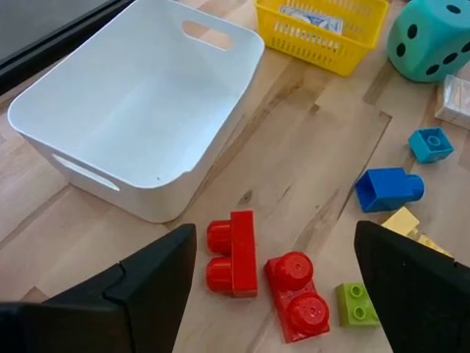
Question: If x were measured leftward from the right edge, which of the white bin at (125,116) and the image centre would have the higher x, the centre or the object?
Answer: the object

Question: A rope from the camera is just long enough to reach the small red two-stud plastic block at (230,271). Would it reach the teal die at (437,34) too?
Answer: no

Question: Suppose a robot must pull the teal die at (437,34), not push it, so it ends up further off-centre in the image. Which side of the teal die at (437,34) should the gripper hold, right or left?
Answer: right

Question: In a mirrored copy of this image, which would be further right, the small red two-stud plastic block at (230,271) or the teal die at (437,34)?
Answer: the small red two-stud plastic block

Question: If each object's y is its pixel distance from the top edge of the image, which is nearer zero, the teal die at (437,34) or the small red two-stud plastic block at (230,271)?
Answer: the teal die

